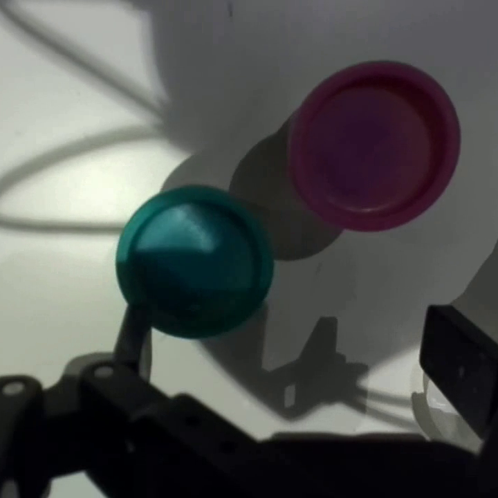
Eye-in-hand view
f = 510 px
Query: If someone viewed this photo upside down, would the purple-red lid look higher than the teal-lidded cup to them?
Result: No.
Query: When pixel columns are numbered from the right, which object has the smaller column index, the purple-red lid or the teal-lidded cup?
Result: The purple-red lid.
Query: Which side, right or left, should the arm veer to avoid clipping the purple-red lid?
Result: Left.
